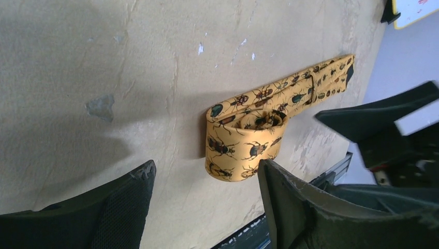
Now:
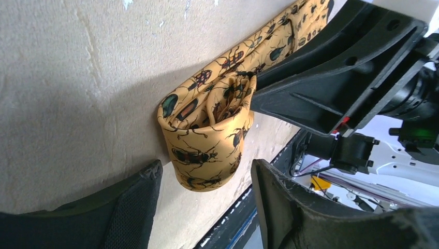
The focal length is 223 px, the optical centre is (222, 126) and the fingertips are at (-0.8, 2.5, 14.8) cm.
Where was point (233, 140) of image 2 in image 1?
[250, 149]
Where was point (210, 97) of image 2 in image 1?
[244, 117]
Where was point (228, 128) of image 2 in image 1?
[248, 136]
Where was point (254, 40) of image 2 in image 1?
[281, 84]
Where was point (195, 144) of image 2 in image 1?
[221, 136]
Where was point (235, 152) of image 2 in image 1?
[250, 160]
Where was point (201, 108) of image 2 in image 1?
[236, 121]
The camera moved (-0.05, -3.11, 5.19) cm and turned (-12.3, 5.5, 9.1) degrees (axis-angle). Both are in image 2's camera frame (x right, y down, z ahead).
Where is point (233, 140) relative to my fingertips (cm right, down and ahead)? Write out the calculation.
In image 1: (250, 149)
Lens distortion: small
Without the rotation = (250, 149) rotated by (12.3, -5.5, -9.1) degrees = (228, 98)
Parallax in y = 98 - 140 = -42 px
Pixels from centre = 98 - 126 = -28 px
Depth = (focal length × move down - pixels from centre × move ahead) / parallax = (223 × (-3.11) - (-28) × 5.19) / (-42) = (-693.53 - (-145.32)) / (-42) = -548.21 / (-42) = 13.1 cm
Right of the camera = (x - centre x) × depth / focal length = (233 - 222) × 13.1 / 223 = 0.6 cm
Down from the camera = (y - centre y) × depth / focal length = (140 - 126) × 13.1 / 223 = 0.8 cm
Offset = (right, down, depth) - fingertips = (0.6, 0.8, 13.1) - (-0.8, 2.5, 14.8) = (1.4, -1.7, -1.7) cm
Would the fingertips close on that exact spot? no
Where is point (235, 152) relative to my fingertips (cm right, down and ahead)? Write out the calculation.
In image 1: (250, 160)
Lens distortion: small
Without the rotation = (250, 160) rotated by (12.3, -5.5, -9.1) degrees = (229, 109)
Parallax in y = 109 - 152 = -43 px
Pixels from centre = 109 - 126 = -17 px
Depth = (focal length × move down - pixels from centre × move ahead) / parallax = (223 × (-3.11) - (-17) × 5.19) / (-43) = (-693.53 - (-88.23)) / (-43) = -605.3 / (-43) = 14.1 cm
Right of the camera = (x - centre x) × depth / focal length = (235 - 222) × 14.1 / 223 = 0.8 cm
Down from the camera = (y - centre y) × depth / focal length = (152 - 126) × 14.1 / 223 = 1.6 cm
Offset = (right, down, depth) - fingertips = (0.8, 1.6, 14.1) - (-0.8, 2.5, 14.8) = (1.6, -0.9, -0.7) cm
Would the fingertips close on that exact spot? maybe
